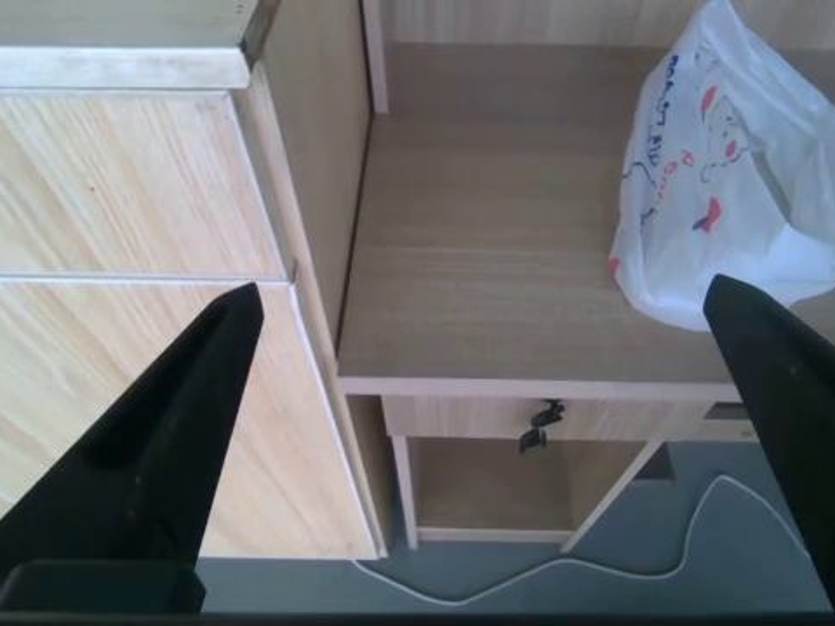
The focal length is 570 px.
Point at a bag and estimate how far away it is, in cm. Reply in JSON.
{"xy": [741, 166], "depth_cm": 38.9}
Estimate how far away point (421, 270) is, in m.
0.507
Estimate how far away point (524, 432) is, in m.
0.545
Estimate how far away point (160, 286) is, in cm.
36.0
